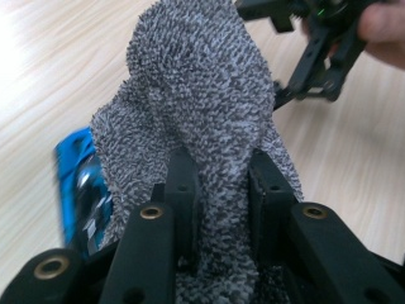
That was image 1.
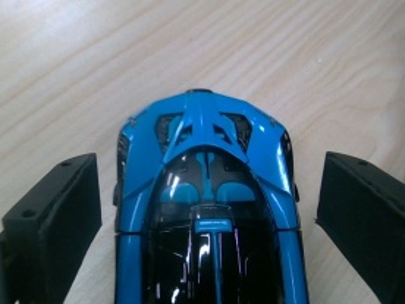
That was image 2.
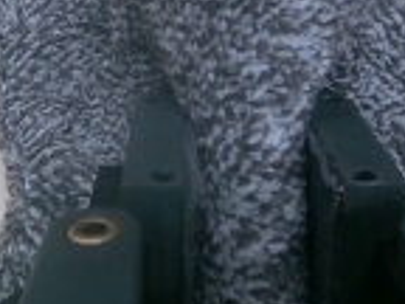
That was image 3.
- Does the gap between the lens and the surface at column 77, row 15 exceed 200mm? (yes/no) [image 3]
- No
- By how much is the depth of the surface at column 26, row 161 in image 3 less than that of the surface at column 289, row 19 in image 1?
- 133mm
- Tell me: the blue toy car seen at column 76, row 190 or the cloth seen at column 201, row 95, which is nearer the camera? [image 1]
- The cloth
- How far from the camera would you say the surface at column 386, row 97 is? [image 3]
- Approx. 88mm
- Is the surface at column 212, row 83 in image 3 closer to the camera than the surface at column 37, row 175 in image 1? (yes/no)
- Yes
